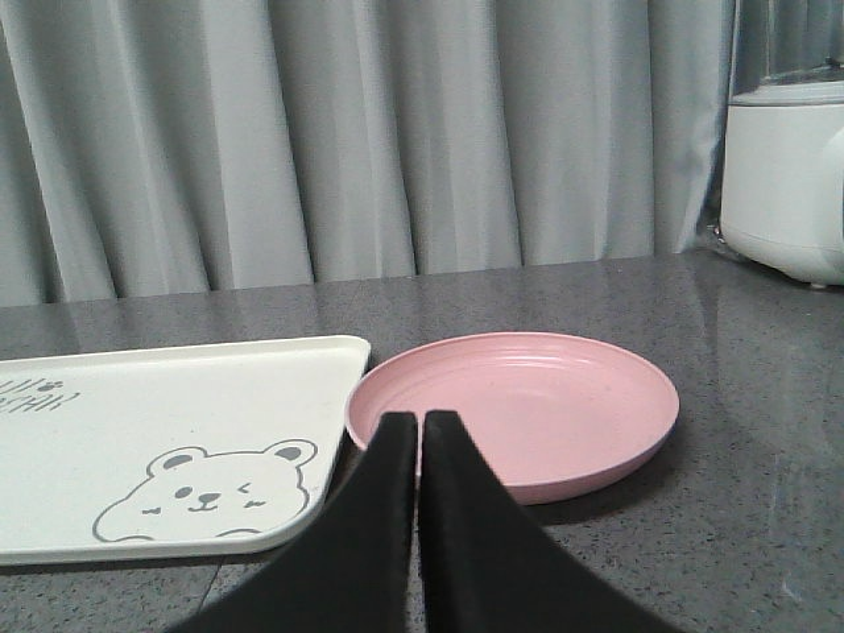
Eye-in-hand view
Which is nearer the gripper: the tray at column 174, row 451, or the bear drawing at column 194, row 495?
The bear drawing.
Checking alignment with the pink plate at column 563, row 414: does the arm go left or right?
Right.
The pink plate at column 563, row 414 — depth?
Around 412 millimeters.
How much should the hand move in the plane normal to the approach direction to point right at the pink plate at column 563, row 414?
Right: 93 millimeters / down: 147 millimeters.
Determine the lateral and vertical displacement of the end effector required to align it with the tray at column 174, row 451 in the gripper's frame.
Left: 155 millimeters / down: 174 millimeters.
